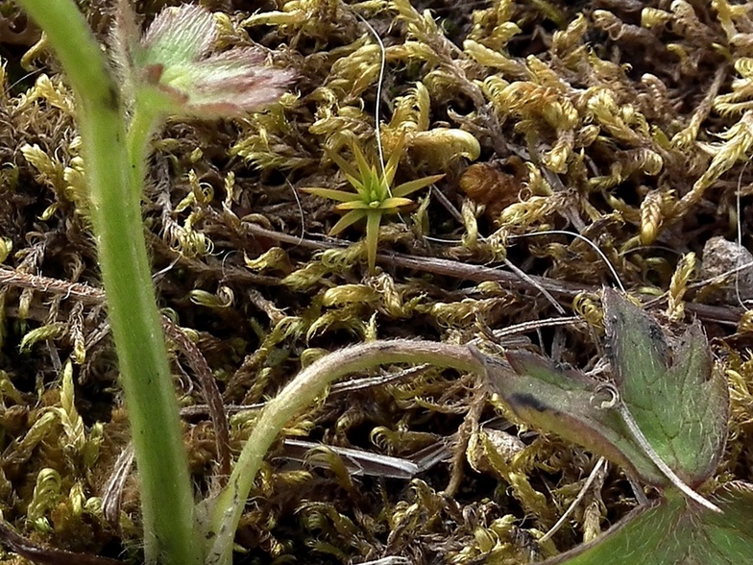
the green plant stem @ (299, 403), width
0.2 centimeters
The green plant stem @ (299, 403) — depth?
9.3 centimeters
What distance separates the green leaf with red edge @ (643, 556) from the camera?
9.0 centimeters
